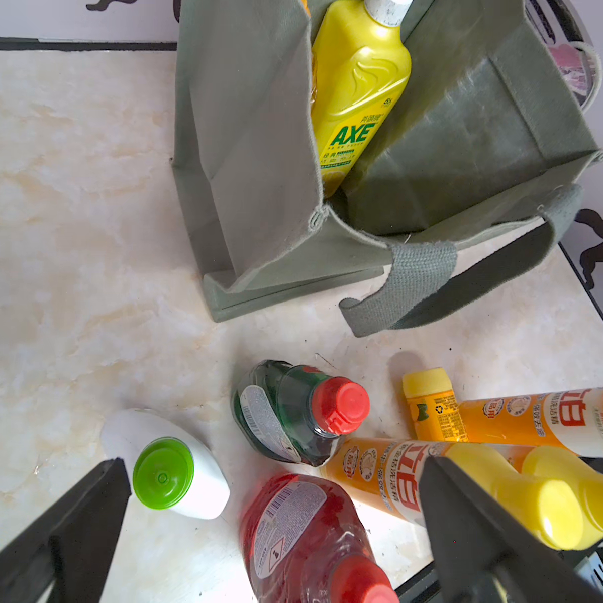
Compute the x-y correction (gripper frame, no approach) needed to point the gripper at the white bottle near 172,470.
1.9 in left / 2.2 in down
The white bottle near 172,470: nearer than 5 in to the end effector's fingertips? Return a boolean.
true
